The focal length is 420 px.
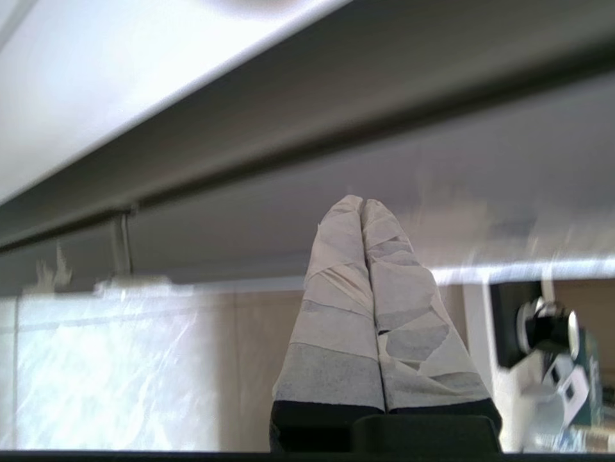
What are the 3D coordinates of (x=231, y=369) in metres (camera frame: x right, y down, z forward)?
(-0.249, 0.456, 1.379)

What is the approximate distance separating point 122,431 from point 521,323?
3.354ft

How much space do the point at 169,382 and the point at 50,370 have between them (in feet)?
1.030

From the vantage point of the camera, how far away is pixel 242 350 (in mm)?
1423

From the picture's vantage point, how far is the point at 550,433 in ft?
2.639

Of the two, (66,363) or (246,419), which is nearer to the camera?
(66,363)

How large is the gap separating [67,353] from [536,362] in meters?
1.124

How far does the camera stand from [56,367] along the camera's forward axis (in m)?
1.027

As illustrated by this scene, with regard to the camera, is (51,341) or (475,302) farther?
(51,341)

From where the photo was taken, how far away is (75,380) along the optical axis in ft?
3.450

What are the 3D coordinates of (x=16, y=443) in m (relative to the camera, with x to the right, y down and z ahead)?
(-0.643, 0.469, 0.936)

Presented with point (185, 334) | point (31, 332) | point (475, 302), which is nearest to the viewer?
point (475, 302)

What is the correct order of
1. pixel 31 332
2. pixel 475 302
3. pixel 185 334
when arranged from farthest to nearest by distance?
pixel 185 334 → pixel 31 332 → pixel 475 302

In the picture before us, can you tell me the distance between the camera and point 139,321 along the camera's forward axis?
1.187 metres

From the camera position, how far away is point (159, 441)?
1.162 m

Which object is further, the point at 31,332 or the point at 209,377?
the point at 209,377

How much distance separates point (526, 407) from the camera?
0.835m

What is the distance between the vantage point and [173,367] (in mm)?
1234

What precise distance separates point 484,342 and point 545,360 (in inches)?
12.43

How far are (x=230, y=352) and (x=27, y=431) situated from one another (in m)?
0.574

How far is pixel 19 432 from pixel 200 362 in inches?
18.65

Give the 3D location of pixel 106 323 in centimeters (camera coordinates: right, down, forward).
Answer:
(-53.3, 24.6, 112.5)

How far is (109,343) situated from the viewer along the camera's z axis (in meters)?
1.122
